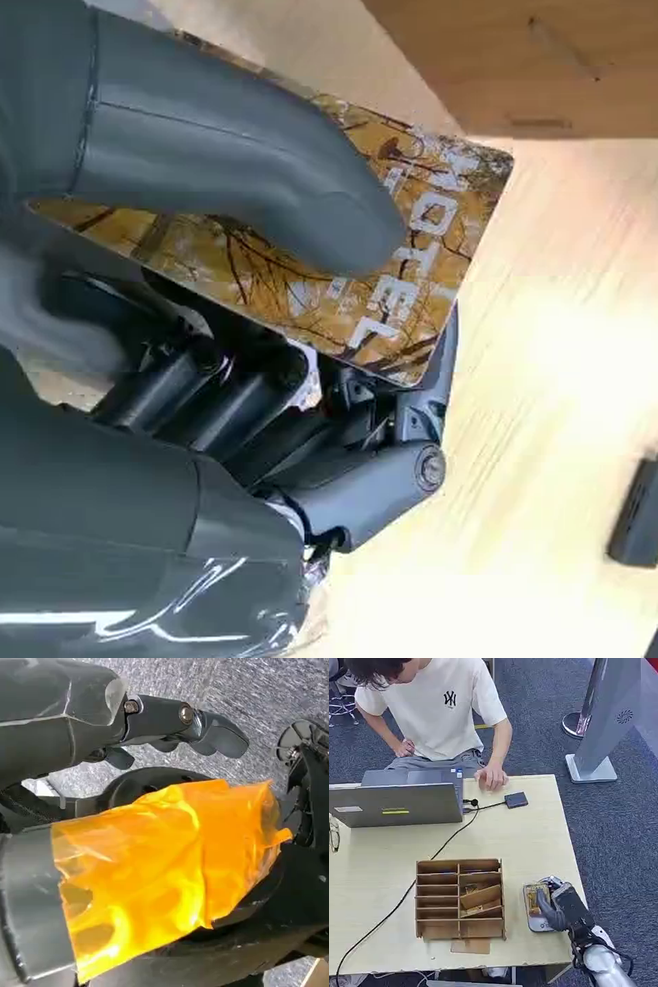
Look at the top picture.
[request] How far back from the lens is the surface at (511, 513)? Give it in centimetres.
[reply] Around 35.3 cm
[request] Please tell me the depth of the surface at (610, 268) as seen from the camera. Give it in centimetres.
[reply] Around 34.7 cm
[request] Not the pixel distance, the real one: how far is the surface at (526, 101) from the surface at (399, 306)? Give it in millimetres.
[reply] Around 128 mm
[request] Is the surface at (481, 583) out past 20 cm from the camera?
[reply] Yes
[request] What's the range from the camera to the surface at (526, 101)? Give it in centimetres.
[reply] Around 21.4 cm
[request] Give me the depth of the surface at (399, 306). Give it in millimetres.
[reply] Around 129 mm
